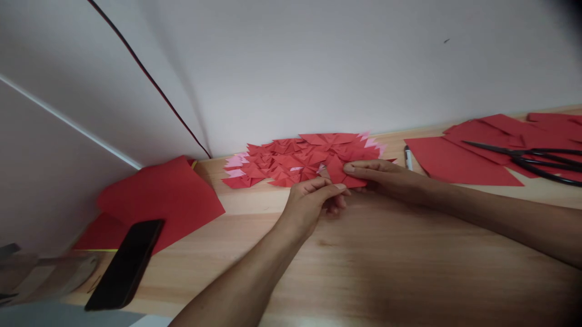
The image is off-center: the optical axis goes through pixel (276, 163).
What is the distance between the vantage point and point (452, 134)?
0.978 ft

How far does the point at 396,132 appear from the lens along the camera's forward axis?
1.100 ft

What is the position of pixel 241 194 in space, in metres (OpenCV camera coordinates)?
(-0.078, 0.091, 0.323)

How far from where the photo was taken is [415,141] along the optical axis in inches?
12.18

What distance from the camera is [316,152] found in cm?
32.5

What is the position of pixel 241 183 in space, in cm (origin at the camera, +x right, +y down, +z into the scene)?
(-8.2, 6.3, 33.9)

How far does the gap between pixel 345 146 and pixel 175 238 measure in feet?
1.434

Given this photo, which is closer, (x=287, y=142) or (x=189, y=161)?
(x=287, y=142)

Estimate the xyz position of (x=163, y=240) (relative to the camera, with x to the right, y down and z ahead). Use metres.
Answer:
(-0.229, 0.207, 0.293)

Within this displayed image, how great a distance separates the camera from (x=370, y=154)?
29.8 cm

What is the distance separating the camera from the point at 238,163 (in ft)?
1.269

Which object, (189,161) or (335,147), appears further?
(189,161)

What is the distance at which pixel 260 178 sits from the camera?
0.333m

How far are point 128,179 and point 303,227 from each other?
20.62 inches

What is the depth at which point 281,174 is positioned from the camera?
0.323 meters

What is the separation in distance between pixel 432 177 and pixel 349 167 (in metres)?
0.159

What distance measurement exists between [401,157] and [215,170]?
447mm

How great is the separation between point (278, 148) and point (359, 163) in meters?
0.184

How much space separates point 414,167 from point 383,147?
2.84 inches

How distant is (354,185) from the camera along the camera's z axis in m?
0.209
